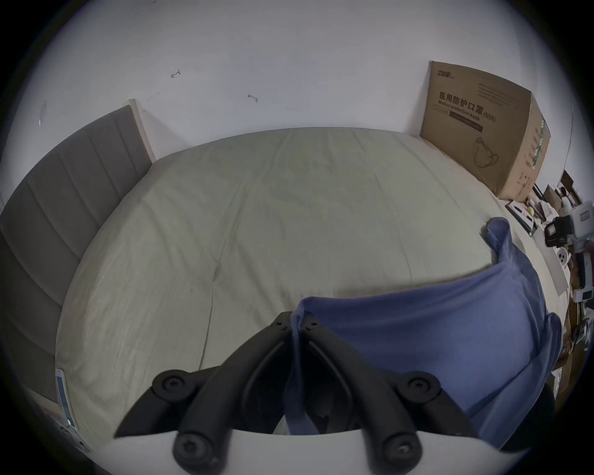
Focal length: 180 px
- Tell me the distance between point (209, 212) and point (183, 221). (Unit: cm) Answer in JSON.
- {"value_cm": 6.0}
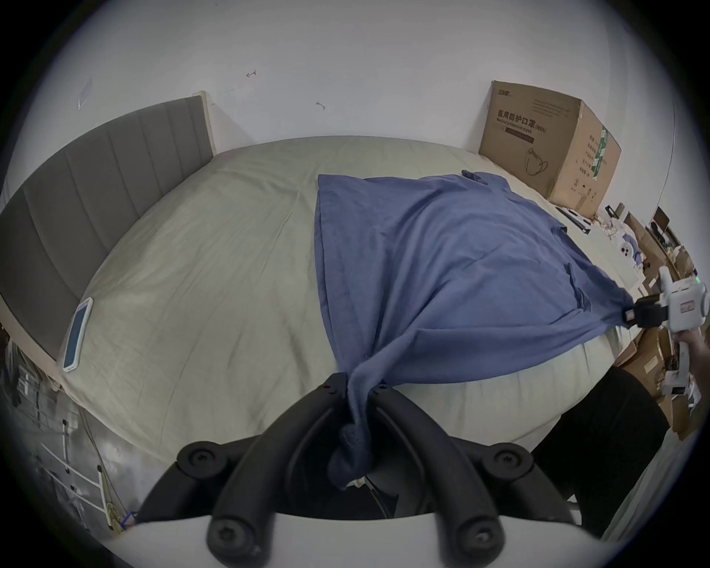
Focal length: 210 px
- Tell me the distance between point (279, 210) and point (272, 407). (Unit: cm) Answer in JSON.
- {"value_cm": 31.7}
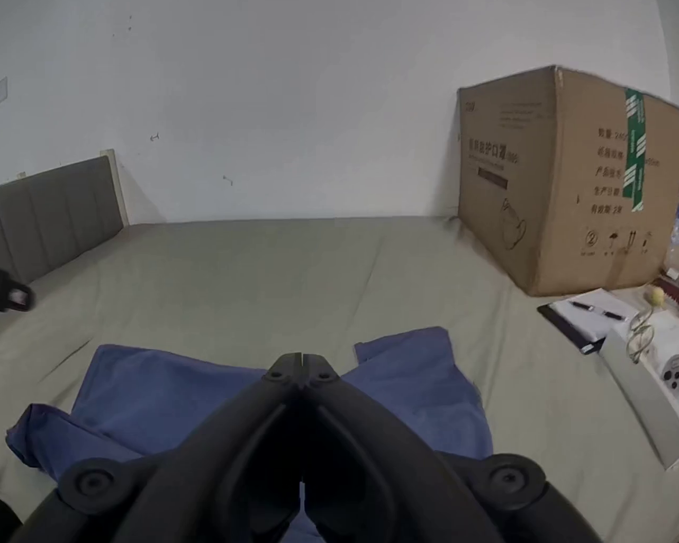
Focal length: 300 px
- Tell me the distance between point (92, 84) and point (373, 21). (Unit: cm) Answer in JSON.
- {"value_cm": 132.2}
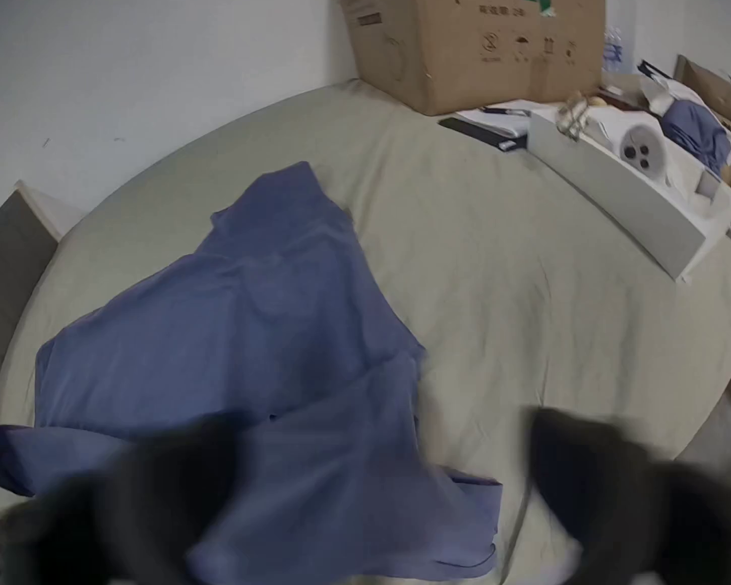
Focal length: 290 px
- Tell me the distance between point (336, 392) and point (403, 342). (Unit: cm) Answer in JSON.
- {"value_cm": 5.9}
